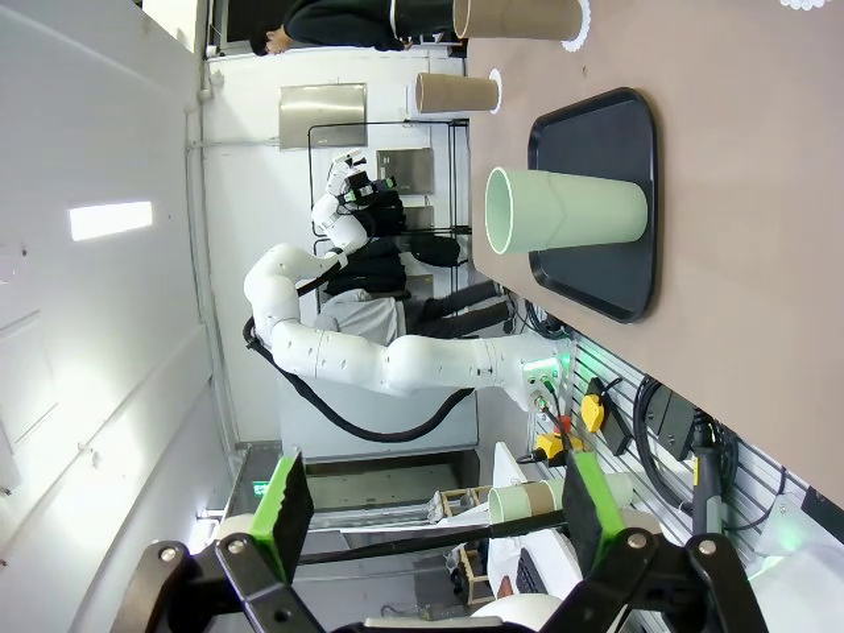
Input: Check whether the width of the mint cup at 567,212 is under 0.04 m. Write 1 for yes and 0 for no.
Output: 0
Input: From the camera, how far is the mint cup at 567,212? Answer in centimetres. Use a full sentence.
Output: The distance from the camera to the mint cup at 567,212 is 43.6 cm.
